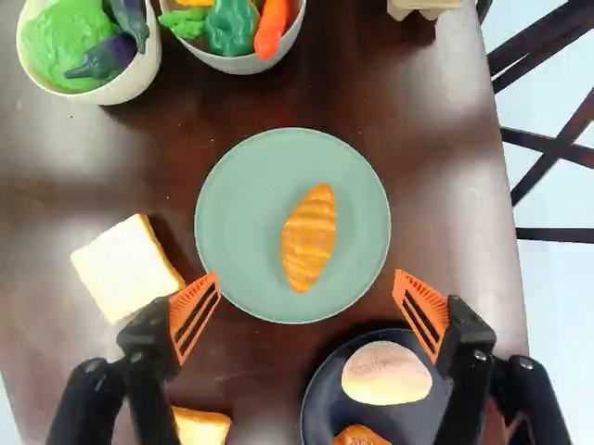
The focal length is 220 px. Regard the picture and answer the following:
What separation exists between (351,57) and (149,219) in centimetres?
35.6

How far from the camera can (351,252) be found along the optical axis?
0.998 feet

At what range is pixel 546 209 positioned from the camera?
3.397 feet

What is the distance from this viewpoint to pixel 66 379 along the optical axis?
0.309 meters

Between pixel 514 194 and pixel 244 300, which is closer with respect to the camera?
pixel 244 300

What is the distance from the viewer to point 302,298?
0.304 meters

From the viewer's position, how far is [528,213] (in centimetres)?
103.4

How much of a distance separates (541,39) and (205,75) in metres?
0.514

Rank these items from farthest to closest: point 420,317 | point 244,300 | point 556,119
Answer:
point 556,119 > point 244,300 > point 420,317

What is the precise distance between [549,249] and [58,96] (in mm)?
1735

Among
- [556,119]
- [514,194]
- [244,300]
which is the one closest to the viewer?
[244,300]

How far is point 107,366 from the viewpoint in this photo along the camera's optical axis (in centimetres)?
10.4

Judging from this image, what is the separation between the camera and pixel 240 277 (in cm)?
30.2

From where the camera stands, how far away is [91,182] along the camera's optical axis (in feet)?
0.990

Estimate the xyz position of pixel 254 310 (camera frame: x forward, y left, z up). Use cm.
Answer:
(29.6, 6.8, -10.6)

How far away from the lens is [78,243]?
0.304 m

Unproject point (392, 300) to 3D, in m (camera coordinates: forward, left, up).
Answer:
(0.313, -0.123, -0.099)

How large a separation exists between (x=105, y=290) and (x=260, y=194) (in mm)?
242

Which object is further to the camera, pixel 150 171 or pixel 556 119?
pixel 556 119

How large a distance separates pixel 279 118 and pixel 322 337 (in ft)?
1.025

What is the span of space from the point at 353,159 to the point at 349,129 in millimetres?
49

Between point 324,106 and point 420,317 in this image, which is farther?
point 324,106

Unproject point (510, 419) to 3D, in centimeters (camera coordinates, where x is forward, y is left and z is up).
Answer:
(9.3, -9.0, -8.4)
